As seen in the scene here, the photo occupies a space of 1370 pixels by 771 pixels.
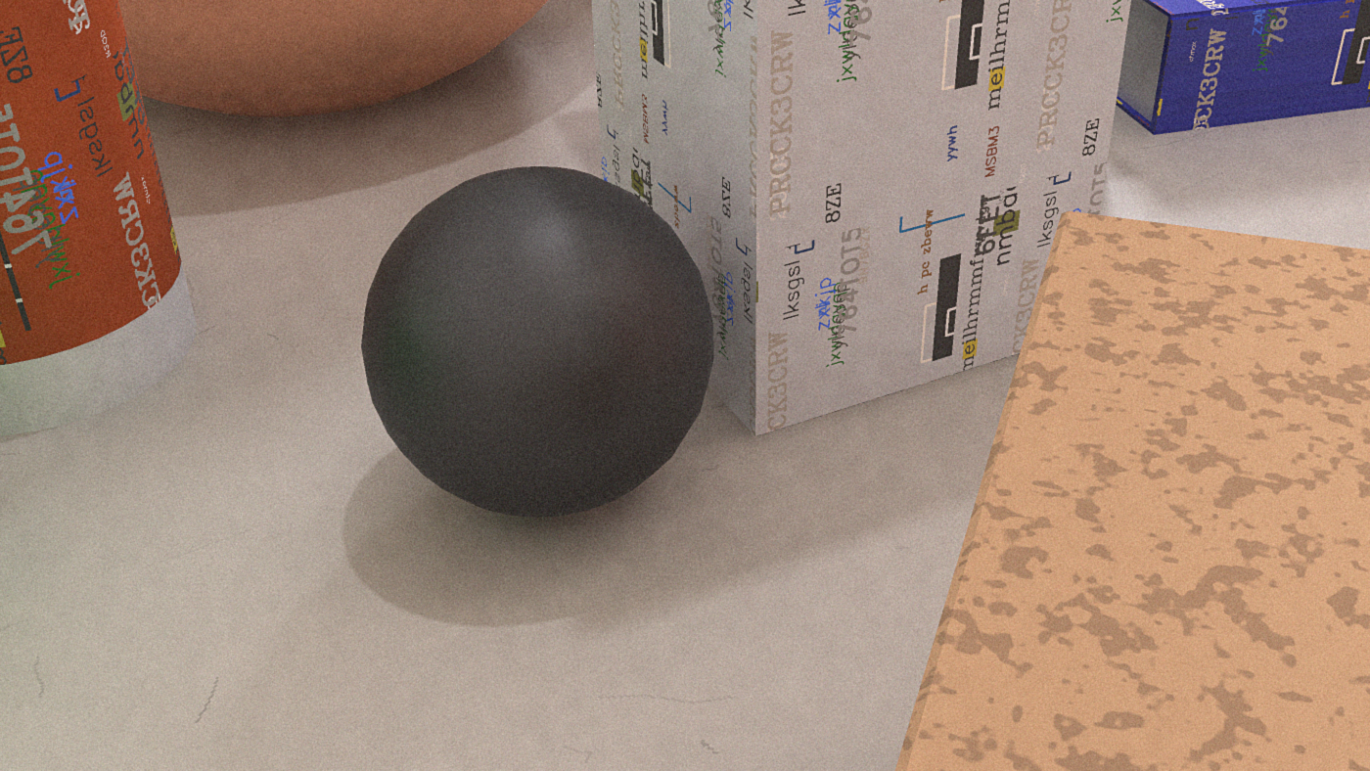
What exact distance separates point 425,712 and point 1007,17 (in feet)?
0.47

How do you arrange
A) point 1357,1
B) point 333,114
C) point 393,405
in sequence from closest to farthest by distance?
point 393,405 < point 1357,1 < point 333,114

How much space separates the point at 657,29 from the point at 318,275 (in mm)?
105

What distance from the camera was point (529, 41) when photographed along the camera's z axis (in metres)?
0.43

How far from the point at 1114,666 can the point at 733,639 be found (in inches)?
4.87

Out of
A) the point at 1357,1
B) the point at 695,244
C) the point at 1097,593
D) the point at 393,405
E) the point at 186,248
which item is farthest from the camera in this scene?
the point at 1357,1

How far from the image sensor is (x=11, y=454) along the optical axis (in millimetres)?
266

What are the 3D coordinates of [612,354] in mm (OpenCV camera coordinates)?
(-11, -4, 215)

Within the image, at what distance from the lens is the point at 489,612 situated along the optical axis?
22.8cm

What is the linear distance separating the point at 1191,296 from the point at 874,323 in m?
0.12

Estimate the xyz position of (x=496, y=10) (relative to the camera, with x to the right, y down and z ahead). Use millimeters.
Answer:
(-47, -93, 364)

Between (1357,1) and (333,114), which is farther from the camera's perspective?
(333,114)

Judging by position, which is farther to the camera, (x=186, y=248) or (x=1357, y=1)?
(x=1357, y=1)

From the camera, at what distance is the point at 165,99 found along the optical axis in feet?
1.23

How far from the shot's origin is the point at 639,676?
8.49 inches

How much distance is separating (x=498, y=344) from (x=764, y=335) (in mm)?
58

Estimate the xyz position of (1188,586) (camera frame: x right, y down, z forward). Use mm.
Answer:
(37, 15, 108)

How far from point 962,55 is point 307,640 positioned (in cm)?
14.0

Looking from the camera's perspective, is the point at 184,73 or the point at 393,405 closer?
the point at 393,405

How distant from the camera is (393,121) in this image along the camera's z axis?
386mm

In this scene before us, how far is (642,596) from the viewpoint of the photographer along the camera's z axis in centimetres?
23.0

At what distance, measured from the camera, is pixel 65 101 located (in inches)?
9.80

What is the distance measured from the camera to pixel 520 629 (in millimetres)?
224
